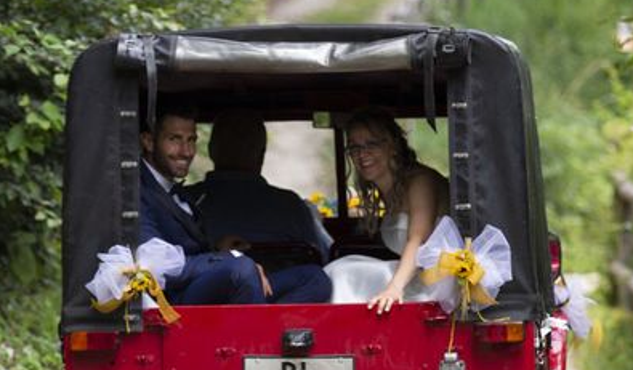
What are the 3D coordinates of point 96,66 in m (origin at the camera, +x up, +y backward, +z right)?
(0.51, -17.12, -0.94)

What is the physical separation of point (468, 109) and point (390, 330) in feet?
3.26

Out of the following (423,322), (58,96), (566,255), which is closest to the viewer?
(423,322)

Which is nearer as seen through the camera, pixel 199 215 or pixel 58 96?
pixel 199 215

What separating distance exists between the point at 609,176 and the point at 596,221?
1.79 feet

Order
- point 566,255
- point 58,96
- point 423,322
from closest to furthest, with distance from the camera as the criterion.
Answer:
point 423,322
point 58,96
point 566,255

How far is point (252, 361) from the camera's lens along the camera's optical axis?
16.8m

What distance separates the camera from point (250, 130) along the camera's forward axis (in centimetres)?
1921

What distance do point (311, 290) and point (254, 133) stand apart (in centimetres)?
183

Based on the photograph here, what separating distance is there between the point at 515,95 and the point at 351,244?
3887 mm

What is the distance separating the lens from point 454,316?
55.2 feet

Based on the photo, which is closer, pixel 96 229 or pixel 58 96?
pixel 96 229

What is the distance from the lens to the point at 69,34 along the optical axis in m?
24.5

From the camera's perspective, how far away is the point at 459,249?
54.9ft

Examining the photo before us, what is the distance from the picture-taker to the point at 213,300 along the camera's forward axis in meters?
17.3

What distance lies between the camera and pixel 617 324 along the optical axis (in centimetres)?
3528

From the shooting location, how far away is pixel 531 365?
664 inches

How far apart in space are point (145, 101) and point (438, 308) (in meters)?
2.55

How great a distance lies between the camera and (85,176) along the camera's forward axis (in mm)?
17139

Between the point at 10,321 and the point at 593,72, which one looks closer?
the point at 10,321

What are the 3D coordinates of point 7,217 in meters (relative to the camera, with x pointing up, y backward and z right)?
(-0.20, -25.03, -1.94)

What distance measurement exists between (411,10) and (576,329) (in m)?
44.7

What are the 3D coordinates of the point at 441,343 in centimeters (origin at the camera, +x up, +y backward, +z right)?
(-67, -1686, 53)
